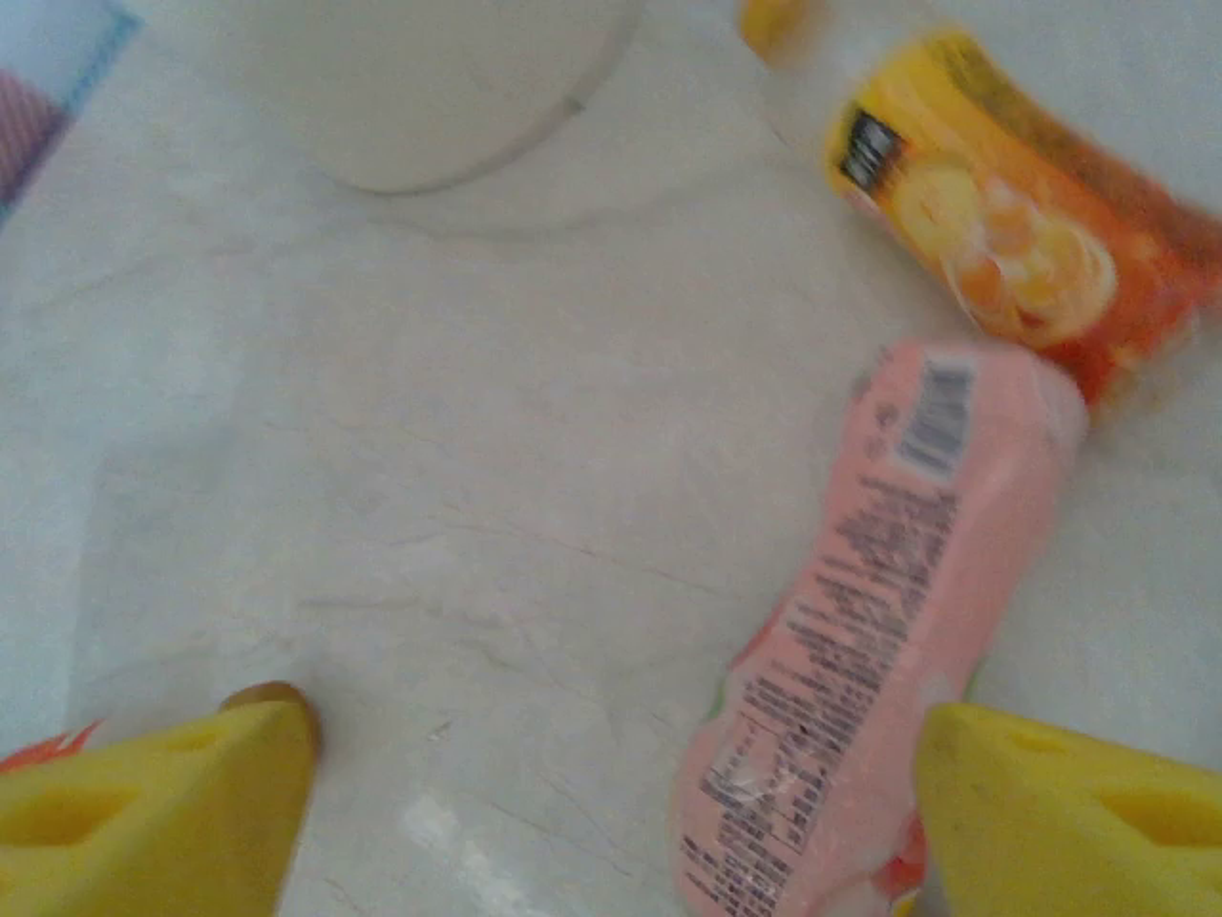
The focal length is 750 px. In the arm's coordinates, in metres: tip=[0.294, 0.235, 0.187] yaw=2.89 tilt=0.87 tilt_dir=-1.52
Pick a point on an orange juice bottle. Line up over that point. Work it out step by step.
Orange juice bottle: pixel (1058, 247)
Where the gripper would land: (757, 742)
Offset right in the image ~ 0.093 m
Offset up in the image ~ 0.126 m
Image right, in the arm's axes = (cos(yaw), sin(yaw)) = (cos(2.89), sin(2.89)) = (-0.969, 0.249)
Image up, in the arm's axes = (-sin(yaw), cos(yaw)) = (-0.249, -0.969)
Move = offset right * image right + offset up * image up = 0.093 * (-0.969, 0.249) + 0.126 * (-0.249, -0.969) = (-0.121, -0.099) m
Target = tip + move = (0.294, 0.235) + (-0.121, -0.099) = (0.173, 0.136) m
Distance to move = sqrt((-0.121)**2 + (-0.099)**2) = 0.156 m
Lined up before moving (within 0.02 m)? 0.156 >= 0.02, so no
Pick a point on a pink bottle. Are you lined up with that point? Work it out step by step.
Pink bottle: pixel (795, 822)
Where the gripper would land: (757, 742)
Offset right in the image ~ 0.008 m
Offset up in the image ~ -0.019 m
Image right, in the arm's axes = (cos(yaw), sin(yaw)) = (cos(2.89), sin(2.89)) = (-0.969, 0.249)
Image up, in the arm's axes = (-sin(yaw), cos(yaw)) = (-0.249, -0.969)
Move = offset right * image right + offset up * image up = 0.008 * (-0.969, 0.249) + (-0.019) * (-0.249, -0.969) = (-0.003, 0.020) m
Target = tip + move = (0.294, 0.235) + (-0.003, 0.020) = (0.291, 0.255) m
Distance to move = sqrt((-0.003)**2 + 0.020**2) = 0.02022 m
Lined up (within 0.02 m)? 0.02022 >= 0.02, so no
